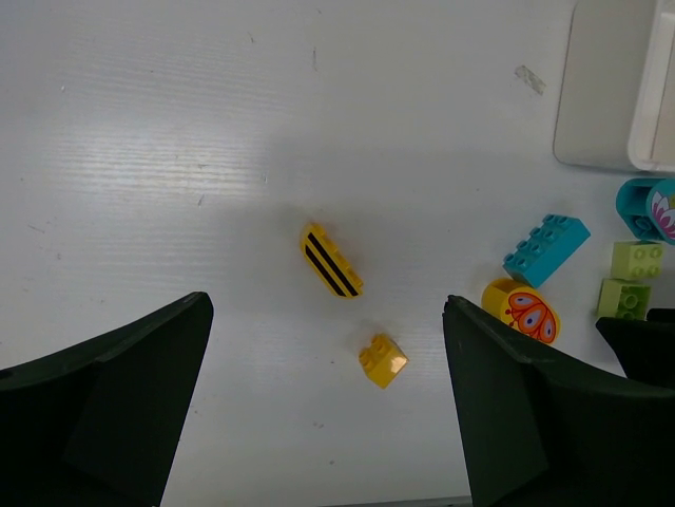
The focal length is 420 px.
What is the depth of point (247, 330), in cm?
33.1
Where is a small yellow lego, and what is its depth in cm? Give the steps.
Position in the image: (383, 359)
Endpoints: (367, 376), (396, 344)
Apparent size = sqrt((396 - 367)**2 + (376 - 344)**2) = 43 px
Physical size ~ 3.4 cm
Depth = focal length * physical size / apparent size = 420 * 3.4 / 43 = 33.2 cm
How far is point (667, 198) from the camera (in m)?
0.336
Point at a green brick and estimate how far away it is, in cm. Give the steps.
Position in the image: (636, 259)
Endpoints: (637, 242), (637, 279)
Apparent size = 279 - 242 = 37 px
Physical size ~ 3.2 cm
Depth = focal length * physical size / apparent size = 420 * 3.2 / 37 = 36.3 cm
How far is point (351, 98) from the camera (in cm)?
31.0
